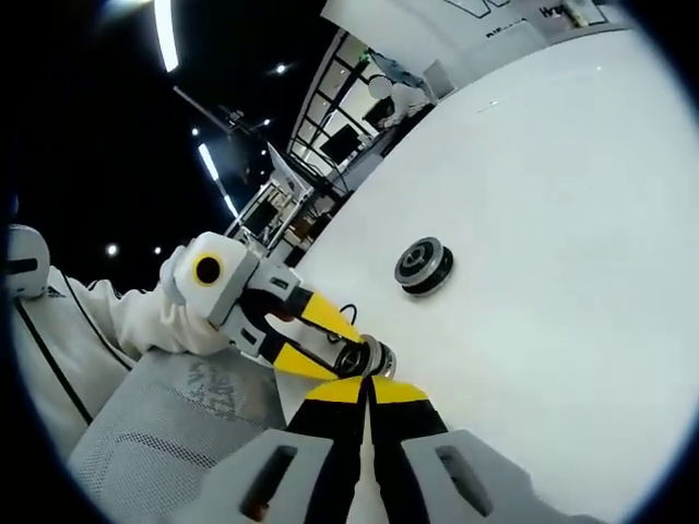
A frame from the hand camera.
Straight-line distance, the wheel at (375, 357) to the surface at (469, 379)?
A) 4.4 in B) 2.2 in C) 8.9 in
B
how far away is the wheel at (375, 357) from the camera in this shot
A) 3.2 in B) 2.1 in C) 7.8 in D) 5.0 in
D
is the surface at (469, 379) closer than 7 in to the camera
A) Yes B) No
A
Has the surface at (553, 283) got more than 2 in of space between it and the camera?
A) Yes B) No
A
